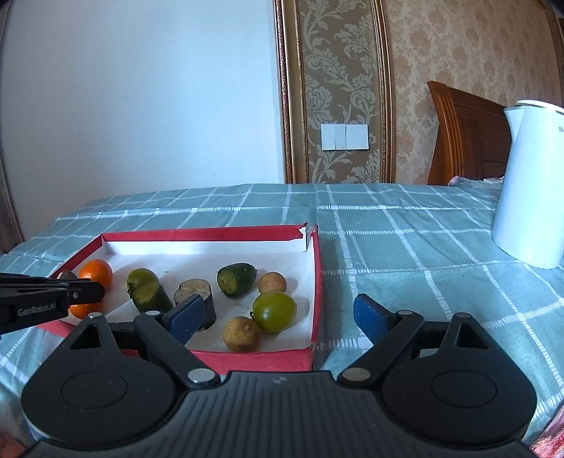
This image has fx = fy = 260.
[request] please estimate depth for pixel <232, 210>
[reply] ~48.6 centimetres
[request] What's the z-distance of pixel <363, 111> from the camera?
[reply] ~79.9 centimetres
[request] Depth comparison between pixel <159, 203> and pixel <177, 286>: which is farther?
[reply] pixel <159, 203>
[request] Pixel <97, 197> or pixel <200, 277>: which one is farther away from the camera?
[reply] pixel <97, 197>
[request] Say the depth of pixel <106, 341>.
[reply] ~6.4 centimetres
